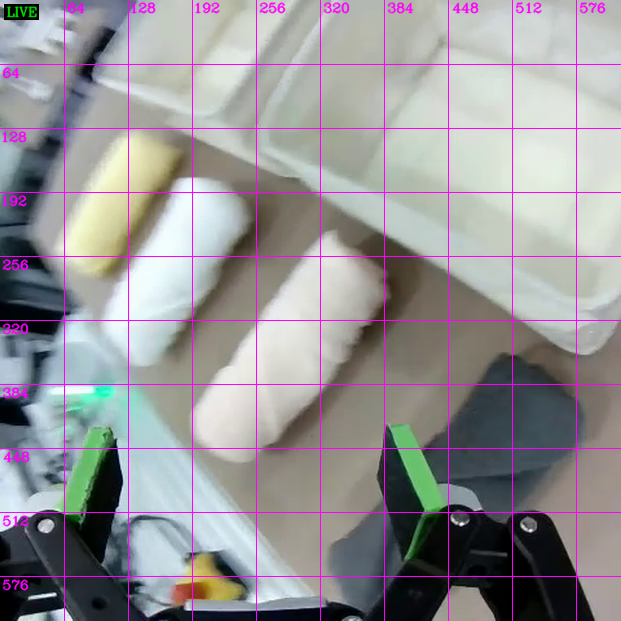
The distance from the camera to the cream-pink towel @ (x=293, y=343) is 37.0 cm.
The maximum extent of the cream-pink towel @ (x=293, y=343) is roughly 21.2 cm.
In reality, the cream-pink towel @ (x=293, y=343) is 7.9 cm wide.
